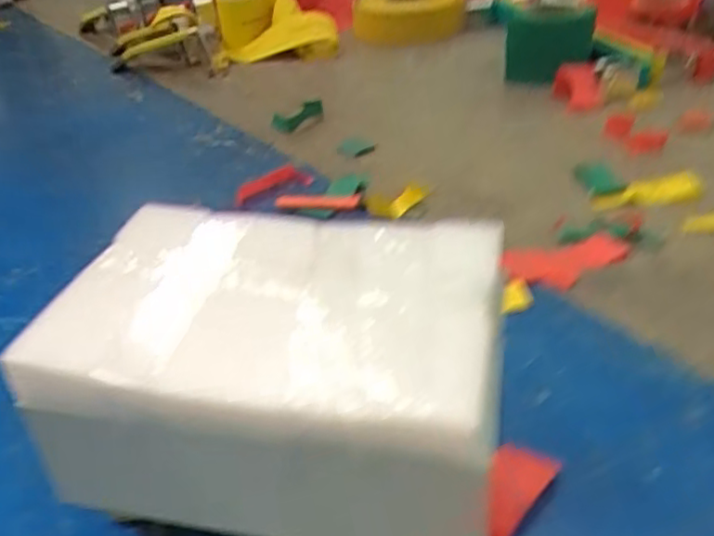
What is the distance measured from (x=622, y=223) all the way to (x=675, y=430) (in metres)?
0.38

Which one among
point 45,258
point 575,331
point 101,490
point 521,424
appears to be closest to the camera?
point 101,490

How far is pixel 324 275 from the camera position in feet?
1.62

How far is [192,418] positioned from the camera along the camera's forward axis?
0.40m

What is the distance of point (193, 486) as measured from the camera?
44.0 cm

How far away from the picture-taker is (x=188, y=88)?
1.85 m

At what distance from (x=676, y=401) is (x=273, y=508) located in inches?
17.41

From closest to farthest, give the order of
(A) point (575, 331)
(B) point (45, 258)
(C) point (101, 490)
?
1. (C) point (101, 490)
2. (A) point (575, 331)
3. (B) point (45, 258)

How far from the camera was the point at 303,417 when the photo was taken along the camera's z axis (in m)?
0.38

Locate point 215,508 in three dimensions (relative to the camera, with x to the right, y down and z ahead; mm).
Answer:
(-95, 162, 445)

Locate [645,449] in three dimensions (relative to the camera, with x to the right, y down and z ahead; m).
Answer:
(0.262, 0.166, 0.628)

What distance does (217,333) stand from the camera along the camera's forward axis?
45.3cm

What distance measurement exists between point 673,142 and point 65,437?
112.1 cm

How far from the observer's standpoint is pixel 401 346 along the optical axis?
1.440ft

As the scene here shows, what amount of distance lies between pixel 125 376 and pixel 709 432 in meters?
0.54

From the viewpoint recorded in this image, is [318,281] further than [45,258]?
No

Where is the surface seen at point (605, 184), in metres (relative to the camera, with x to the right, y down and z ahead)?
(0.371, -0.124, 1.050)

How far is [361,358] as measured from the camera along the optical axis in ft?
1.45

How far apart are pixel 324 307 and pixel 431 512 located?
0.15m

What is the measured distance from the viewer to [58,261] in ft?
3.44

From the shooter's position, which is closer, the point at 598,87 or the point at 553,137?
the point at 553,137

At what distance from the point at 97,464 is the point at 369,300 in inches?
8.58

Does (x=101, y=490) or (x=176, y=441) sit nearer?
(x=176, y=441)
